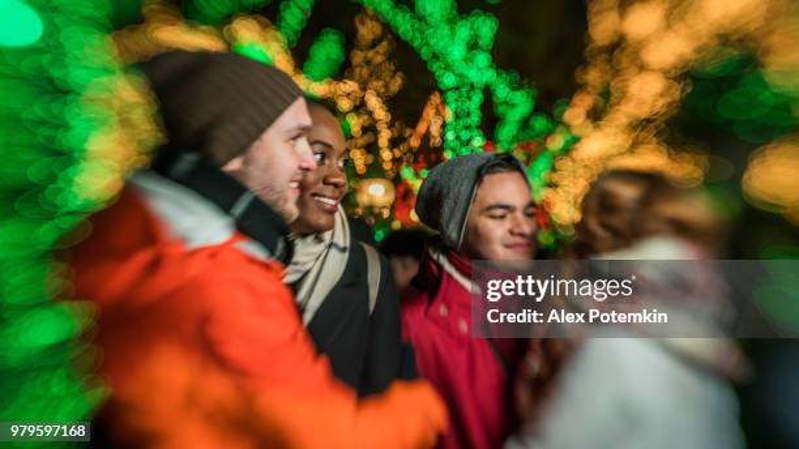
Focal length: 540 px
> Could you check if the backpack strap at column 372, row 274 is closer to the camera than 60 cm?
no
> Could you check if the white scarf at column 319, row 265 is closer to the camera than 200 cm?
yes
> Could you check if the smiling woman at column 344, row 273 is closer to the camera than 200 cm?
yes
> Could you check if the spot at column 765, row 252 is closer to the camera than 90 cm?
no
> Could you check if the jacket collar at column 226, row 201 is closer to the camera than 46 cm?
no
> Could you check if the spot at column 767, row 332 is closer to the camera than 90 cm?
no
